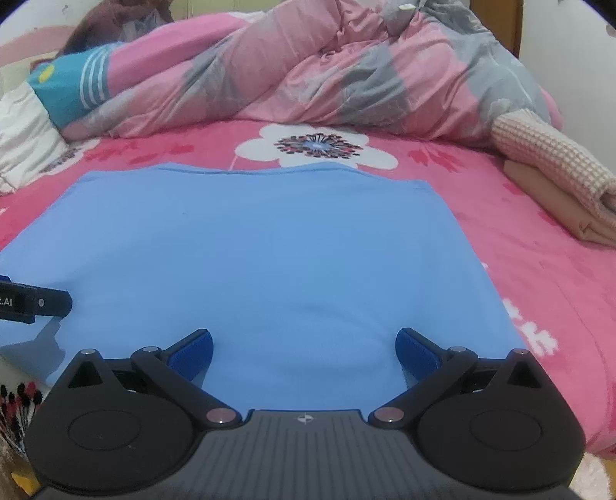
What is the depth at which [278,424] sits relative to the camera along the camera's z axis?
0.182 feet

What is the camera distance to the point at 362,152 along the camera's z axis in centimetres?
41.3

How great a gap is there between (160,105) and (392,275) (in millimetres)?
554

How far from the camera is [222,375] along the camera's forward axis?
13.0 cm

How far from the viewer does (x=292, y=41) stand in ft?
1.52

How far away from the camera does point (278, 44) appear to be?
0.46m

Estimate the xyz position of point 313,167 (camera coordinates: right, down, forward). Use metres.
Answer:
(0.009, -0.107, 0.306)

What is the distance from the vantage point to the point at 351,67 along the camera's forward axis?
0.44 metres

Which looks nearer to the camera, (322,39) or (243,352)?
(243,352)

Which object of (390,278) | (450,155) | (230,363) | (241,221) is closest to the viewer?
(230,363)

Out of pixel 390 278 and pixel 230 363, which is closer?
pixel 230 363

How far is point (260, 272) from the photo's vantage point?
7.25 inches

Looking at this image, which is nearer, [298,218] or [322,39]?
[298,218]

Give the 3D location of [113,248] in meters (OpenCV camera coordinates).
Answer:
(-0.157, -0.013, 0.199)

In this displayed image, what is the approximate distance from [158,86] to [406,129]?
0.51 m

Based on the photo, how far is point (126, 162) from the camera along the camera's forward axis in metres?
0.38

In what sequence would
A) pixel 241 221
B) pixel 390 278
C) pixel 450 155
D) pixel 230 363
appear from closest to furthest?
1. pixel 230 363
2. pixel 390 278
3. pixel 241 221
4. pixel 450 155

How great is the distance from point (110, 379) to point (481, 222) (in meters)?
0.33

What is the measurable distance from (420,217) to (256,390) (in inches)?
7.85

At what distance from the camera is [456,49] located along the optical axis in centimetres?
43.3

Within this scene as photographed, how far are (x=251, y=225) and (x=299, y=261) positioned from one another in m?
0.06

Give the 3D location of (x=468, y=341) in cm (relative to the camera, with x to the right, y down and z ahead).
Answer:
(9.4, 4.4, 14.4)

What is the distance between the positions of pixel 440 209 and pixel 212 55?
513 mm
